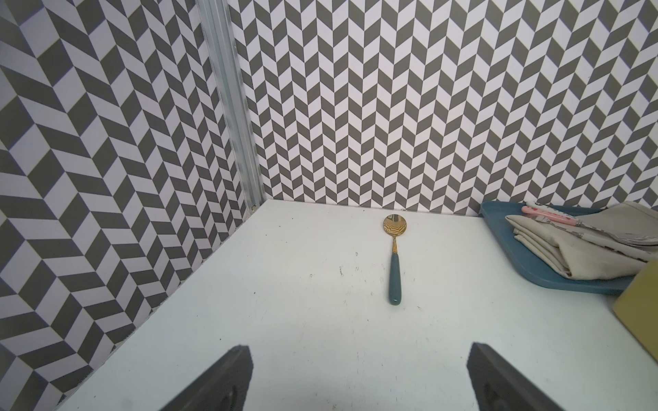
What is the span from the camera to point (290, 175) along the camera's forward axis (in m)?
0.498

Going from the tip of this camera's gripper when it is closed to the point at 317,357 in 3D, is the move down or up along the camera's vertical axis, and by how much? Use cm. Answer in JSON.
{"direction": "down", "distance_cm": 7.9}

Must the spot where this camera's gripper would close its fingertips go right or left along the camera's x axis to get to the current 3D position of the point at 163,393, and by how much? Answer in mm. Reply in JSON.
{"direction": "left", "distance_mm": 166}

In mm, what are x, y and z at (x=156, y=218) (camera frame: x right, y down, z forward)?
(-257, 1, 308)

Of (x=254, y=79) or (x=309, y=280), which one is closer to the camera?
(x=309, y=280)

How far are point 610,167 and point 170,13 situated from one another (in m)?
0.721

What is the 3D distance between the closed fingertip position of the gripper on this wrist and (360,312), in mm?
184

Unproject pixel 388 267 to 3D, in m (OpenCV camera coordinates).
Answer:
(0.060, 0.067, 0.331)

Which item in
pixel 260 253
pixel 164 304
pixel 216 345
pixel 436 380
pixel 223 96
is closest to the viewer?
pixel 436 380

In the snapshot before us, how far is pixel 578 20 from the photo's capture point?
0.323 metres

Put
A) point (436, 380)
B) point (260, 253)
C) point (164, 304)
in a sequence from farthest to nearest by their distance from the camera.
1. point (260, 253)
2. point (164, 304)
3. point (436, 380)

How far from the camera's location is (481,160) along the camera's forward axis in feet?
1.400

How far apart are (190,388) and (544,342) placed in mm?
314

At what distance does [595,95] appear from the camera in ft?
1.180

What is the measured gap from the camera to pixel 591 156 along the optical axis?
0.402 m

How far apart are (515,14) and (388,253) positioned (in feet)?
1.214

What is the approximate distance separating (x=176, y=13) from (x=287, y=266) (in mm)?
355

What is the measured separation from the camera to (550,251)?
0.331 metres

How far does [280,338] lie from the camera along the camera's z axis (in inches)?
9.62

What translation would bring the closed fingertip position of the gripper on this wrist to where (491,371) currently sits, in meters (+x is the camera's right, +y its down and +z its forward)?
(0.047, -0.004, -0.020)

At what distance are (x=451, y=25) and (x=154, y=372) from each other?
54.6cm

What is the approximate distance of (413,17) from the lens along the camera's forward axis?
13.54 inches

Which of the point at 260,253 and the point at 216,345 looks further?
the point at 260,253

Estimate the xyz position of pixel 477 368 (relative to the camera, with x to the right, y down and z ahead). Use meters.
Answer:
(0.047, 0.050, 0.082)

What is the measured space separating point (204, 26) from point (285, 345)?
1.458 ft

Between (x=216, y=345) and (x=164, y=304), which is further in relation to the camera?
(x=164, y=304)

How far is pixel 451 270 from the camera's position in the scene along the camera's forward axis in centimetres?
32.8
